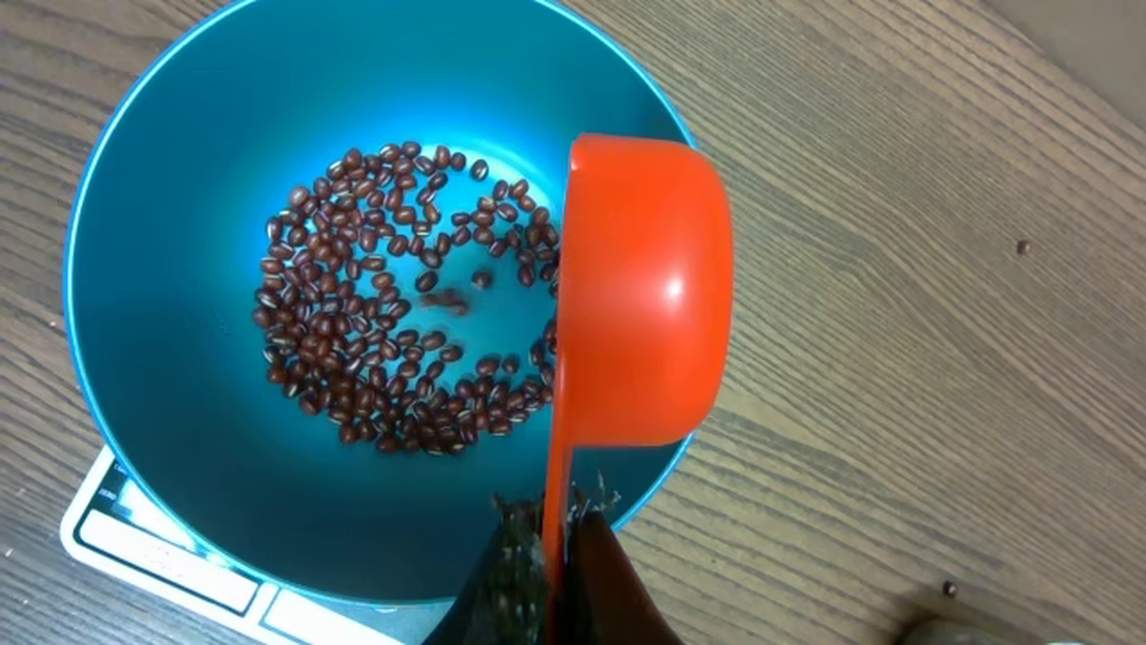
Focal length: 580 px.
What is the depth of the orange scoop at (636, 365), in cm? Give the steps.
True size ≈ 2.6 cm
Edges: (557, 360), (721, 372)
Apparent size = sqrt((721 - 557)^2 + (372 - 360)^2) = 164 px
Distance from the camera = focal length * true size / apparent size = 580 * 2.6 / 164 = 9.2 cm
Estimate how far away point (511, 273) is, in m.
0.216
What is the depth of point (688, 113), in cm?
27.5
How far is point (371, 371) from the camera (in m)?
0.201
